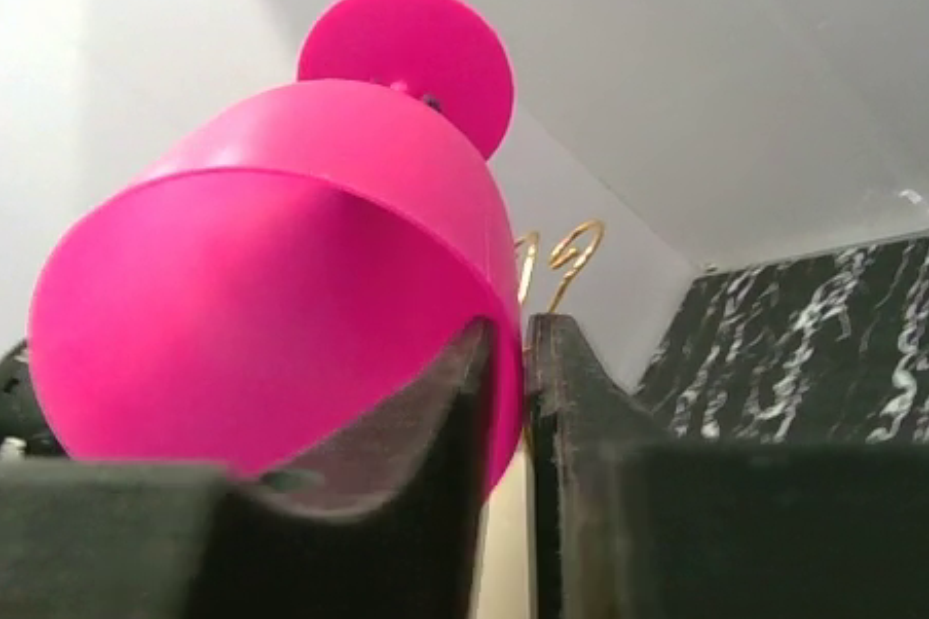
The lateral move that lines the hand up with the bowl near (247, 293) is 6 centimeters left.
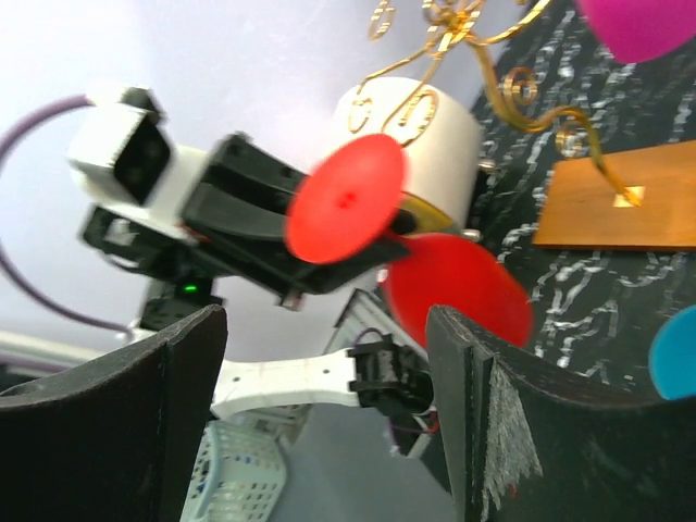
The lateral move that lines the hand up with the rack near (462, 27) is 10 centimeters right.
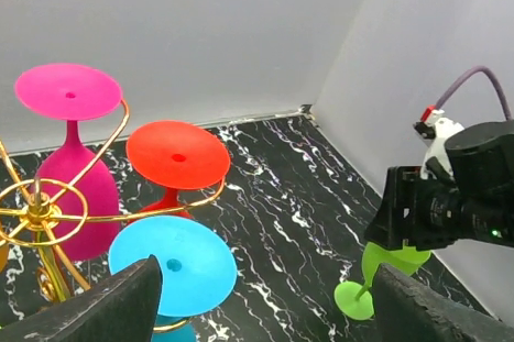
The lateral move that lines the hand up with the rack near (36, 211) is 14 centimeters left.
